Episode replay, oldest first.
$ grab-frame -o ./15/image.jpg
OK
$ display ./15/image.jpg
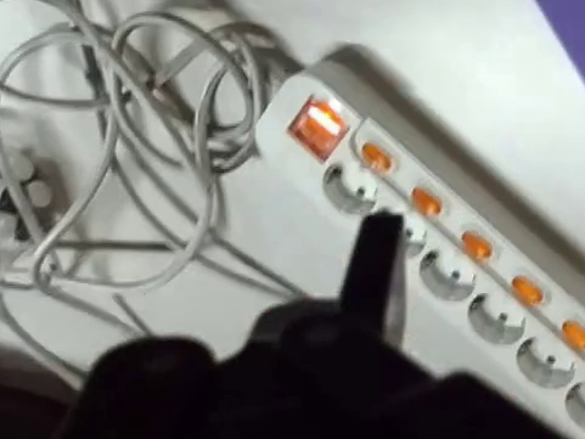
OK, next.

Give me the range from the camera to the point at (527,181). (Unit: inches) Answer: ~22 in.
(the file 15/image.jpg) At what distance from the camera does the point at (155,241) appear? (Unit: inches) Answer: ~29 in.
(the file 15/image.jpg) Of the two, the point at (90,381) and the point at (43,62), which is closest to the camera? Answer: The point at (90,381).
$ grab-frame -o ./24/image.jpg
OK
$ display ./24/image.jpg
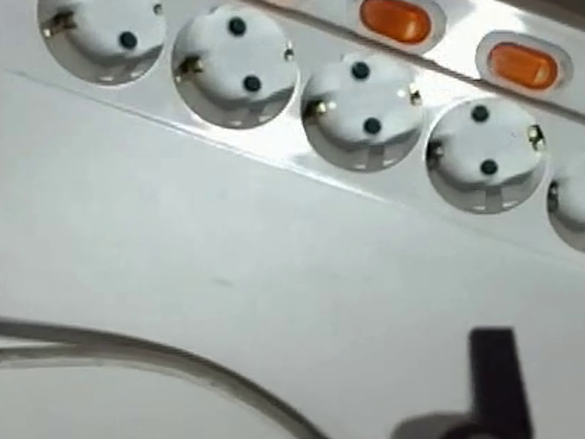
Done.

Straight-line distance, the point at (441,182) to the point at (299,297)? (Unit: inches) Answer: ~3 in.
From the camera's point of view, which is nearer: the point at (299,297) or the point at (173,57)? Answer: The point at (173,57).
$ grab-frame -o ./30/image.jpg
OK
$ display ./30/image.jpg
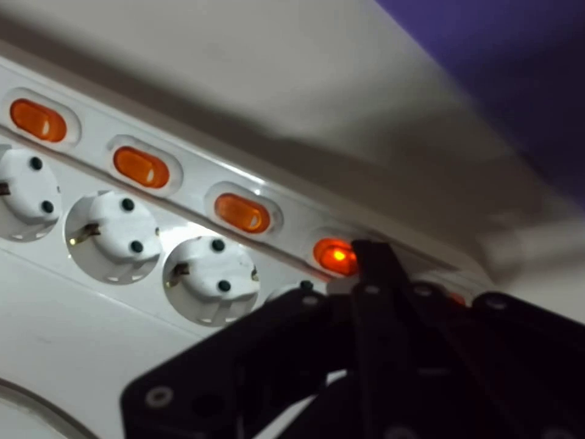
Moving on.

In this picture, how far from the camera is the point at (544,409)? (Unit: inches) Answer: ~3 in.
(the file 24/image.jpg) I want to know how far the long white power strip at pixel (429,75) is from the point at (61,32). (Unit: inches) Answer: ~5 in.
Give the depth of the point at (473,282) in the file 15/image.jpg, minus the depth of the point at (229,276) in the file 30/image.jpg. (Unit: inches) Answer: 15 in.
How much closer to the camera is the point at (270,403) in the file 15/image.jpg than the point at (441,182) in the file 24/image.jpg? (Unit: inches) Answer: 9 in.
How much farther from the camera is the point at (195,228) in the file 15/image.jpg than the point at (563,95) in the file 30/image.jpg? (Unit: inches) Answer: 21 in.
